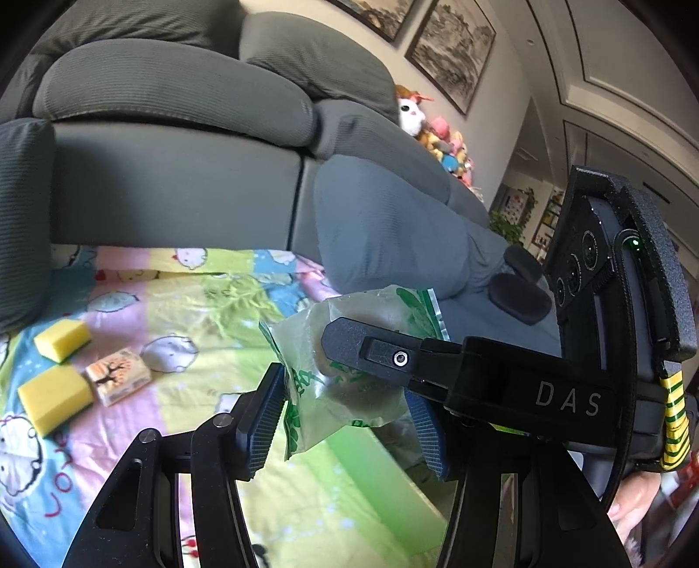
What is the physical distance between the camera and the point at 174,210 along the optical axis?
0.44 m

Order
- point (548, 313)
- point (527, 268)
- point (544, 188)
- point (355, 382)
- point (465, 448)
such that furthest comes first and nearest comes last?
point (544, 188) > point (527, 268) > point (548, 313) > point (355, 382) > point (465, 448)

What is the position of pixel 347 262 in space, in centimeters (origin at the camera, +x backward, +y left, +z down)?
(-57.1, -0.3, -7.7)

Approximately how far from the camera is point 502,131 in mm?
1479

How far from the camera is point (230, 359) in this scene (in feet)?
1.06

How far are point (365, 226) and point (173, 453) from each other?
55.4 cm

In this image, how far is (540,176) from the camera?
331.3 cm

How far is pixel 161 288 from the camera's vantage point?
0.41 metres

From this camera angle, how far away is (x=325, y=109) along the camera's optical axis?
58.2 cm

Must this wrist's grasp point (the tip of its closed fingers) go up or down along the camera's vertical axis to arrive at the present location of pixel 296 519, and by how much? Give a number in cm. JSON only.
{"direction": "down", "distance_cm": 15.6}

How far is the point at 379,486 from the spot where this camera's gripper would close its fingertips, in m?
0.15

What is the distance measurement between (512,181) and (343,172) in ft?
14.53

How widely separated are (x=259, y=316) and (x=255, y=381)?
5.81 inches

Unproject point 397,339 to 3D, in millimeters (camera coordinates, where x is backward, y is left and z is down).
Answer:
(-98, -19, 15)

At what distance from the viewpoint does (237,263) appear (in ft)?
1.80

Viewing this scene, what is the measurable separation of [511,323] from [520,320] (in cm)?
17.3

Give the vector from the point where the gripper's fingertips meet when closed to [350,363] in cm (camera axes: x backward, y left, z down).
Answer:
(2.5, -0.2, -0.9)

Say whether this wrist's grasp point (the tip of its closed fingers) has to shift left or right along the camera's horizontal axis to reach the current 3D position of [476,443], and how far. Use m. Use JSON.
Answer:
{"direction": "right", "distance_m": 0.039}

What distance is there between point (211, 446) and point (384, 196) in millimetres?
614

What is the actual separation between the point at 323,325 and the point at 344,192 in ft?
1.69

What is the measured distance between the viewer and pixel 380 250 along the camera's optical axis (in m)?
0.59

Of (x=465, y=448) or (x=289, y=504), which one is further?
(x=289, y=504)

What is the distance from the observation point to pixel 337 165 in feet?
1.89

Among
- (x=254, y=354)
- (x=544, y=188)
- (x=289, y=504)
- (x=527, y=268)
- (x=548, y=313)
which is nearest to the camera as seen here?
(x=289, y=504)

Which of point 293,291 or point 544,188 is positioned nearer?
point 293,291

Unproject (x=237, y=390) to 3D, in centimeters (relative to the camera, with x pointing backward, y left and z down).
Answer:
(-28.4, 12.7, 10.6)
